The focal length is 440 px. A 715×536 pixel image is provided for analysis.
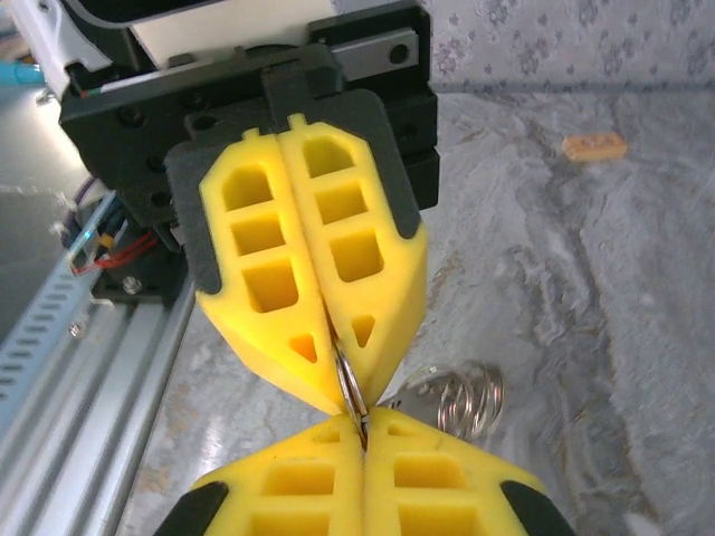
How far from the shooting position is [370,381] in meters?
0.086

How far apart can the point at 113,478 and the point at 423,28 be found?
0.292m

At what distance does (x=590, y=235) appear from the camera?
397 mm

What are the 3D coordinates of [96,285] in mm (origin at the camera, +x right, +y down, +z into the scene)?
(-216, 14, 356)

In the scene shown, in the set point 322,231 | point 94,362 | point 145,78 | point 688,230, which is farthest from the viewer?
point 688,230

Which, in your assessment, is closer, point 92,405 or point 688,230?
point 92,405

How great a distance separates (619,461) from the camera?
0.262 metres

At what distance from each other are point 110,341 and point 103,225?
13.4 centimetres

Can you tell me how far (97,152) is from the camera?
112 millimetres

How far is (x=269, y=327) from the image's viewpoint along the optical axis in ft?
0.286

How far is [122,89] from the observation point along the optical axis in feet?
0.363

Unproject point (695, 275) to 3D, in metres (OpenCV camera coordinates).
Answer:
(0.282, 0.006, 0.362)

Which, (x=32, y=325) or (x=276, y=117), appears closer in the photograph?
(x=276, y=117)

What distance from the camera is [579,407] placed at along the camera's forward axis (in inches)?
11.27

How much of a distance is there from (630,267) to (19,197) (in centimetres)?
59.4

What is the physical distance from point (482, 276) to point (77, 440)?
0.315 m

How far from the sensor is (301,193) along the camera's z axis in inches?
3.73
